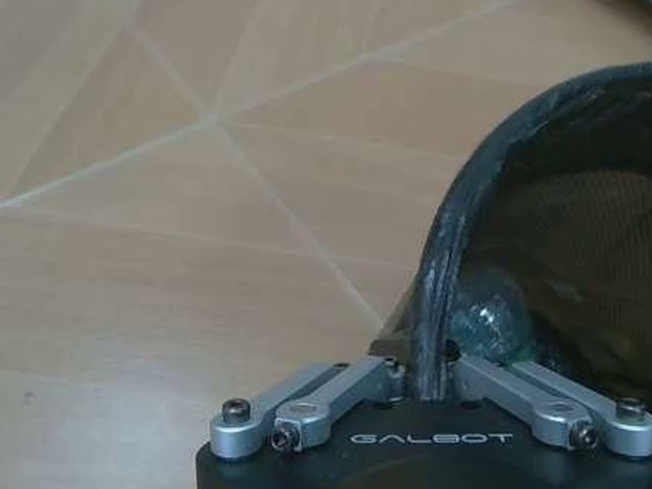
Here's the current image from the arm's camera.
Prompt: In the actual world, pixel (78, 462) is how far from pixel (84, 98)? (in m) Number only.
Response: 0.359

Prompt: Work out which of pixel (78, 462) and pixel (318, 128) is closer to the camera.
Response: pixel (78, 462)

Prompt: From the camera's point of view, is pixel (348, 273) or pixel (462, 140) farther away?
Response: pixel (462, 140)

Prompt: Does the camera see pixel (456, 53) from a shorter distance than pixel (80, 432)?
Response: no

